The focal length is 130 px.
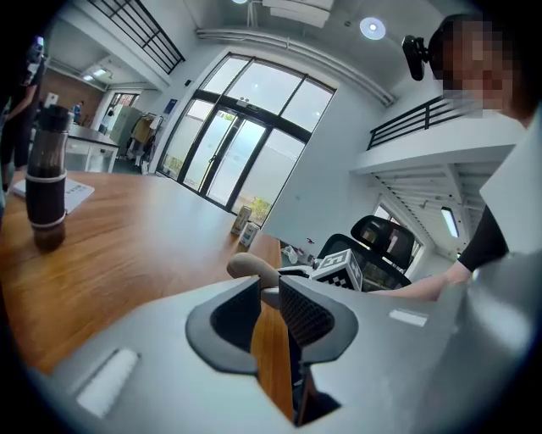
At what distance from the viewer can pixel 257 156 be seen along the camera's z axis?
2901mm

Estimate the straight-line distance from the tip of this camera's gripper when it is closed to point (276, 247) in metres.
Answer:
0.64

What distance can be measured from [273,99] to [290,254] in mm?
3764

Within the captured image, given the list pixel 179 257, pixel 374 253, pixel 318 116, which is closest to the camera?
pixel 179 257

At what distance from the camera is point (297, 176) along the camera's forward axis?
2685mm

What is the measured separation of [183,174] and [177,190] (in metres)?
2.92

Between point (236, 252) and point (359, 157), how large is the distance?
3269 millimetres

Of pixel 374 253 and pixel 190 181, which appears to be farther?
pixel 190 181

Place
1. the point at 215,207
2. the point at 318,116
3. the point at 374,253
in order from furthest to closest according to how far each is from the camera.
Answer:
the point at 318,116
the point at 215,207
the point at 374,253

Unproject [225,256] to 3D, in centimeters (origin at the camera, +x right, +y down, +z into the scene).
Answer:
(-15.9, 15.0, 42.6)

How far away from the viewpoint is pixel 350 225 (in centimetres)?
276.5

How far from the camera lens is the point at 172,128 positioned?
2.61 meters

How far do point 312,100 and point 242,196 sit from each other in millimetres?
3138

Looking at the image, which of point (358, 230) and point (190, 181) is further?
point (190, 181)

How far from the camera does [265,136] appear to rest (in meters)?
2.81

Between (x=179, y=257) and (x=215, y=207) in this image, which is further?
(x=215, y=207)

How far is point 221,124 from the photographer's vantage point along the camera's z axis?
2757 mm

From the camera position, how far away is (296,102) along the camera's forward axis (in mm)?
2631

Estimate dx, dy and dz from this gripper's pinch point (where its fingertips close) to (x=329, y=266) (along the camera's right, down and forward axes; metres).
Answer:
(0.094, 0.037, 0.090)

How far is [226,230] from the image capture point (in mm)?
608

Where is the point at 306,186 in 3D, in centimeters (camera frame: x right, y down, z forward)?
(77.1, -59.2, 270.2)

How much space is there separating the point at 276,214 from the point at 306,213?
65.8 centimetres

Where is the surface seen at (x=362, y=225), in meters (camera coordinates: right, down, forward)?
(0.503, 0.061, 0.611)

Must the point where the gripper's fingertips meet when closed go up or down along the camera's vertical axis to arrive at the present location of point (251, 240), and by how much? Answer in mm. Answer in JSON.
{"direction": "down", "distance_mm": 65}

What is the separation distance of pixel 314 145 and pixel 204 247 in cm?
296.9

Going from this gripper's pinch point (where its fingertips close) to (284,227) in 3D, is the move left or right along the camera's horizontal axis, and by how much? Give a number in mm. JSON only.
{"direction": "right", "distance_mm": 309}

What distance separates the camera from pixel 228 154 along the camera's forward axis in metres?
2.91
